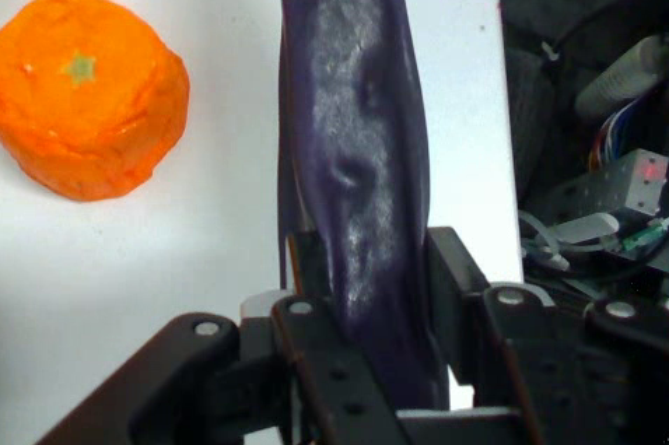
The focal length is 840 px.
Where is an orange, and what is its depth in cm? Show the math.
Position in the image: (84, 93)
Opposite edges: (13, 18), (153, 169)
Span in the image = √((153 − 13)² + (169 − 18)²) = 206 px
Real span ≈ 6.3 cm
Depth = focal length × real span ÷ span in the image = 840 × 6.3 ÷ 206 = 25.7 cm
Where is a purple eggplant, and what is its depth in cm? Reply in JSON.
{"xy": [350, 114], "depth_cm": 19.5}
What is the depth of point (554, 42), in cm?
72.1
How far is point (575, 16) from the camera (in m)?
0.733
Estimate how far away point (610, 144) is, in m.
0.655
